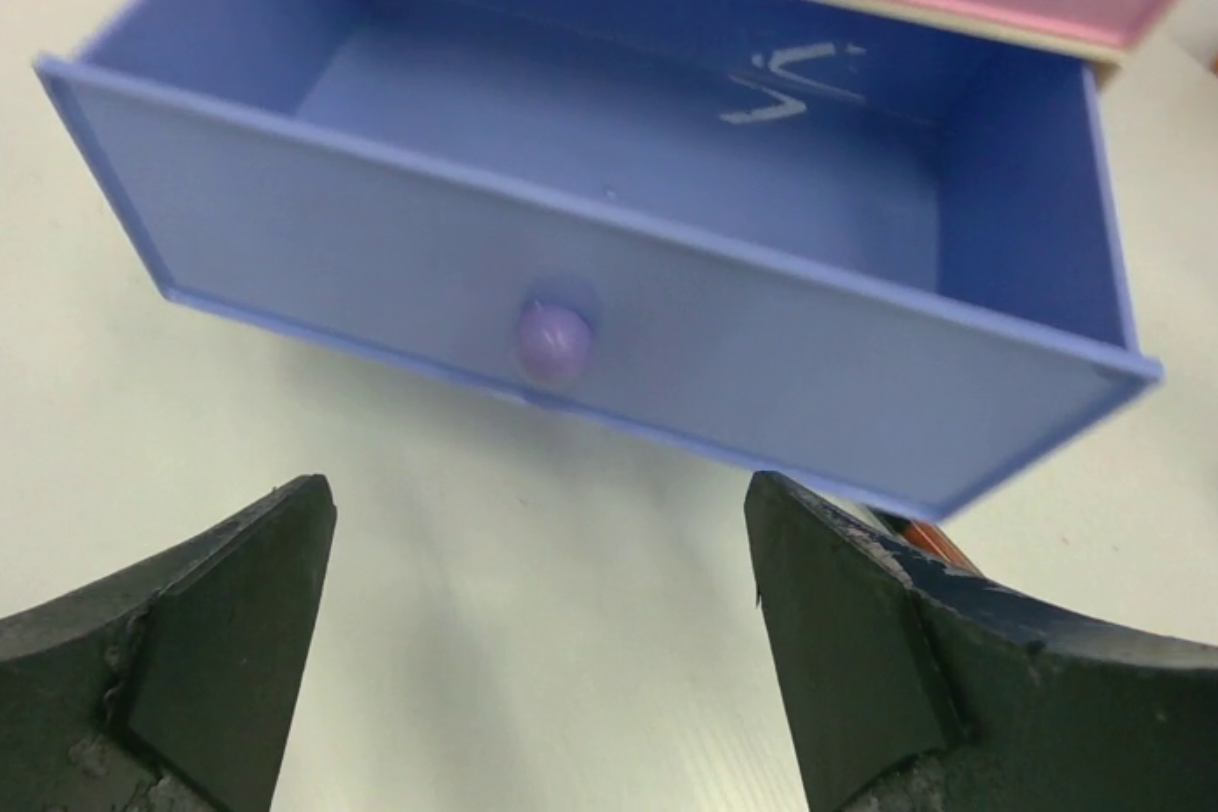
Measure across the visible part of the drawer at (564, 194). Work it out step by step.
True size ≈ 22.4 cm
Opposite edges: (43, 82), (1130, 316)
Apparent size = √((1130 − 43)² + (316 − 82)²) = 1112 px
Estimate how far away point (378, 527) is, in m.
0.274
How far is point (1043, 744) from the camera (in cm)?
6.1
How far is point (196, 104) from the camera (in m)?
0.148
